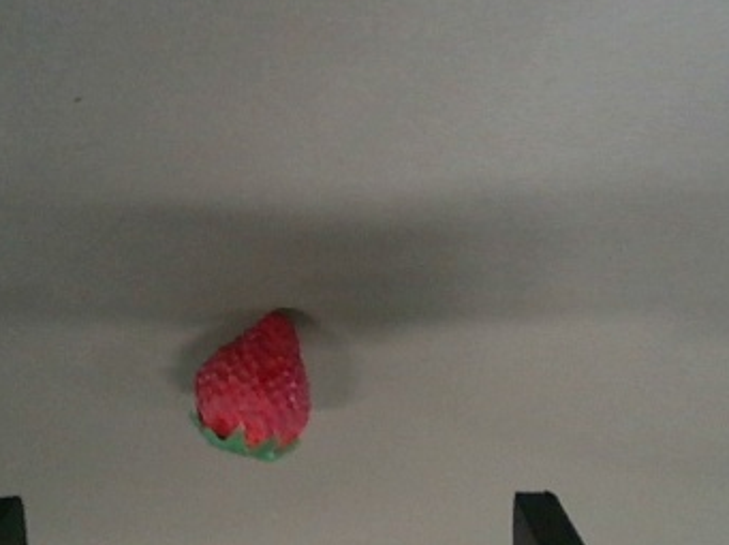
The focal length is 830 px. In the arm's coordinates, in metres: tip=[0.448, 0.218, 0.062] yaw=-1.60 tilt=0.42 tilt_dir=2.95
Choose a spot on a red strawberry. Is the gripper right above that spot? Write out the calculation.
Red strawberry: at (251, 385)
Where the gripper would land: (301, 299)
Error right in the picture ≈ -0.011 m
Error up in the picture ≈ -0.013 m
Picture right, in the arm's axes = (cos(yaw), sin(yaw)) = (cos(-1.60), sin(-1.60)) = (-0.029, -1.000)
Picture up, in the arm's axes = (-sin(yaw), cos(yaw)) = (1.000, -0.029)
Move = error right · picture right + error up · picture up = -0.011 · (-0.029, -1.000) + (-0.013) · (1.000, -0.029) = (-0.013, 0.011) m
Goal = tip + move = (0.448, 0.218) + (-0.013, 0.011) = (0.435, 0.229) m
Distance to move = √((-0.013)² + 0.011²) = 0.017 m
Lined up (within 0.02 m)? 0.017 < 0.02, so yes
